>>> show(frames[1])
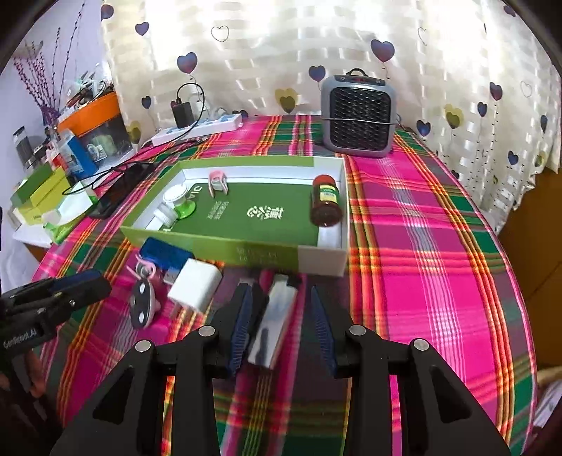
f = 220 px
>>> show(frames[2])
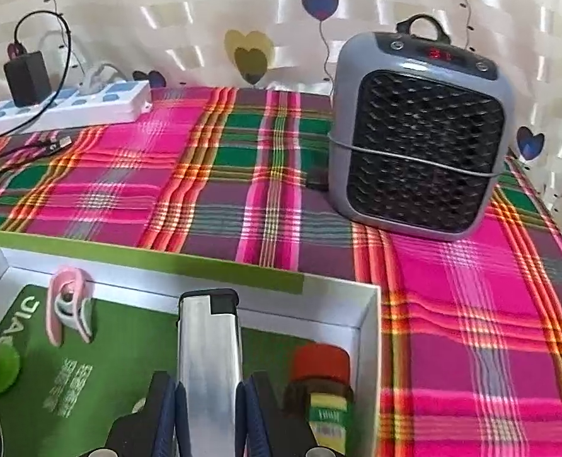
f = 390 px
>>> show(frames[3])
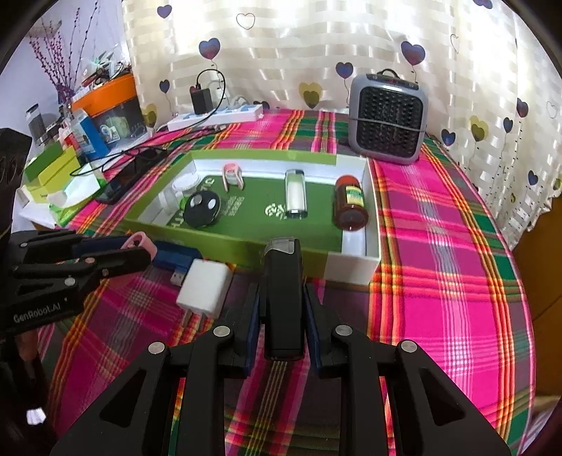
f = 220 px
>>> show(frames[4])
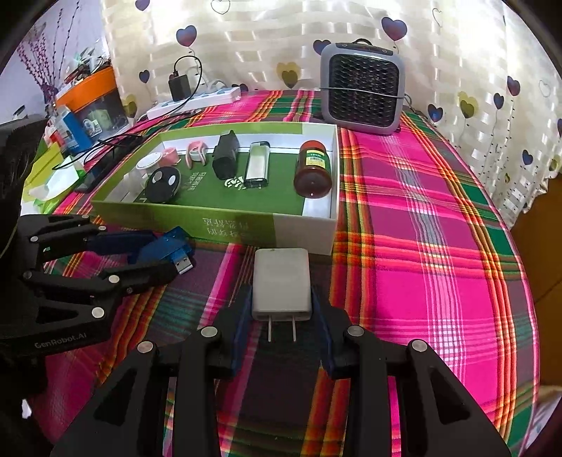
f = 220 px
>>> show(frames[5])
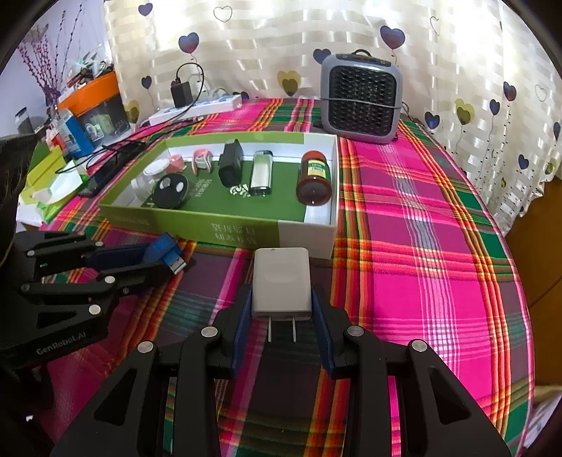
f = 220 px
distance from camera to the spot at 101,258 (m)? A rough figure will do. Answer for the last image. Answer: 0.12m
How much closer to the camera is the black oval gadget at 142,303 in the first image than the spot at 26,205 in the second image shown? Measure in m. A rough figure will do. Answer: 0.12m
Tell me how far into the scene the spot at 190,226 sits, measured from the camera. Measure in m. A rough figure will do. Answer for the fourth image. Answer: 0.15m
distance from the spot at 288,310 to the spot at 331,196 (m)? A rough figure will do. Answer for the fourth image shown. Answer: 0.11m
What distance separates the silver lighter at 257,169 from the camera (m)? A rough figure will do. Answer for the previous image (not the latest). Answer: 0.20m
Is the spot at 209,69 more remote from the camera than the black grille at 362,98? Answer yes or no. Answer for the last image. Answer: yes
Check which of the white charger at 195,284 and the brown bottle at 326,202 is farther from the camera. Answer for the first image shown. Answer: the brown bottle
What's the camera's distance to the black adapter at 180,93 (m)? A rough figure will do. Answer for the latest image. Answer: 0.41m
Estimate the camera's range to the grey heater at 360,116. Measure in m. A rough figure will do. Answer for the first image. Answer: 0.27m
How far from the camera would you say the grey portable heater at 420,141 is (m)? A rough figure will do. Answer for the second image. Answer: 0.22m
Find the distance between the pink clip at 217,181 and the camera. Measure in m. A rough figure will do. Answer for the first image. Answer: 0.27m
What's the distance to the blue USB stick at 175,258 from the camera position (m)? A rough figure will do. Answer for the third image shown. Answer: 0.17m
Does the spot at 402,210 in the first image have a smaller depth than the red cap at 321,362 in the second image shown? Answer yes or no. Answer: no
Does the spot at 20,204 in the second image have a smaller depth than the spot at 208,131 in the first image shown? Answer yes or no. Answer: yes
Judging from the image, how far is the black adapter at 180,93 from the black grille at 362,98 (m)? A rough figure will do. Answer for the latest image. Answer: 0.43m
